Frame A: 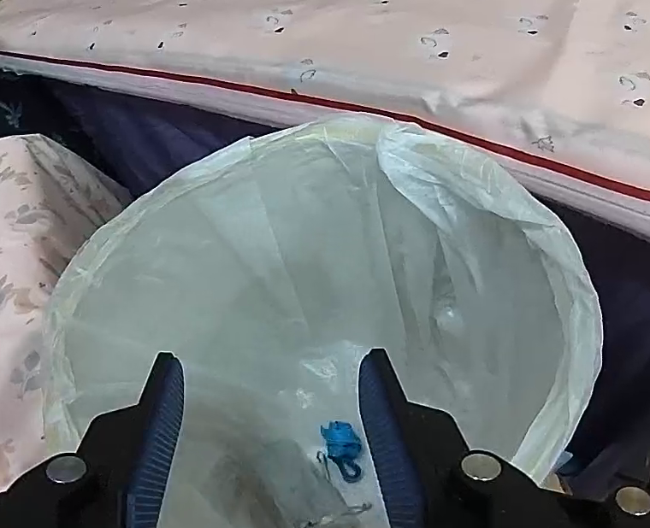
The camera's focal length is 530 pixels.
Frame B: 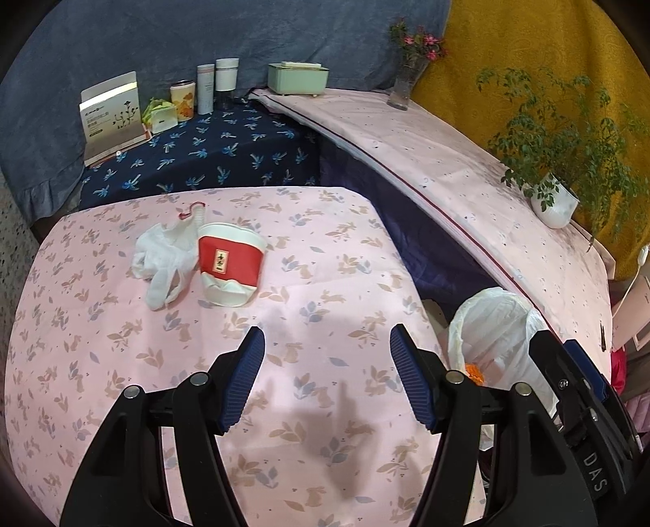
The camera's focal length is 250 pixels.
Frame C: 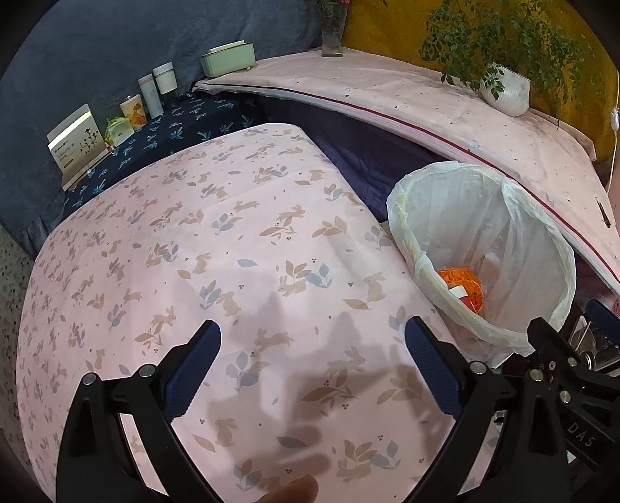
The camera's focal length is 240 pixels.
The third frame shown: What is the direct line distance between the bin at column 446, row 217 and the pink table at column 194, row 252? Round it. A straight line from the bin at column 446, row 217 to the pink table at column 194, row 252 would be 36 centimeters long.
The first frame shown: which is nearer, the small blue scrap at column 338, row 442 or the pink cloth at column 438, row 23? In the depth comparison of the small blue scrap at column 338, row 442 and the pink cloth at column 438, row 23, the closer one is the pink cloth.
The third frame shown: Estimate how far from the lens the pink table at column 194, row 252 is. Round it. In camera coordinates, the pink table at column 194, row 252 has a depth of 23 centimeters.
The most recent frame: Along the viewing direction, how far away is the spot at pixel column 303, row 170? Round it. Judging by eye, the spot at pixel column 303, row 170 is 28 centimeters from the camera.
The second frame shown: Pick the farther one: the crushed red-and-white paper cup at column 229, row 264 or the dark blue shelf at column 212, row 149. Ranking the crushed red-and-white paper cup at column 229, row 264 and the dark blue shelf at column 212, row 149 by depth, the farther comes out as the dark blue shelf.
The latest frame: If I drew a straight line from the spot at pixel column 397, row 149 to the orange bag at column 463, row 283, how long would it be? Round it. Measured in 3D, the distance from the spot at pixel column 397, row 149 to the orange bag at column 463, row 283 is 35 centimeters.
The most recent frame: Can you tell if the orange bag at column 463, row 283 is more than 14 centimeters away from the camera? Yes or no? Yes.
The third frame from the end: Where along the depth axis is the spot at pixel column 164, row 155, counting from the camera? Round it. The estimated depth of the spot at pixel column 164, row 155 from the camera is 79 centimeters.
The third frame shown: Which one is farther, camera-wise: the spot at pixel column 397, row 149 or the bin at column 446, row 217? Of the spot at pixel column 397, row 149 and the bin at column 446, row 217, the more distant from the viewpoint is the spot at pixel column 397, row 149.
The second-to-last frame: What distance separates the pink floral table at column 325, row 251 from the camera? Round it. The pink floral table at column 325, row 251 sits 34 centimeters from the camera.
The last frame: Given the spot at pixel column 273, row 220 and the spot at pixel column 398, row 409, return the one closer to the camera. Measured from the camera, the closer of the spot at pixel column 273, row 220 and the spot at pixel column 398, row 409 is the spot at pixel column 398, row 409.
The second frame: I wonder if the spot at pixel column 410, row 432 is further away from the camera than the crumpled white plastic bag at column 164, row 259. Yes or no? No.
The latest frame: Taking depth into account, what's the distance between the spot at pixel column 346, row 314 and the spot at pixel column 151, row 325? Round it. The straight-line distance between the spot at pixel column 346, row 314 and the spot at pixel column 151, row 325 is 18 centimeters.
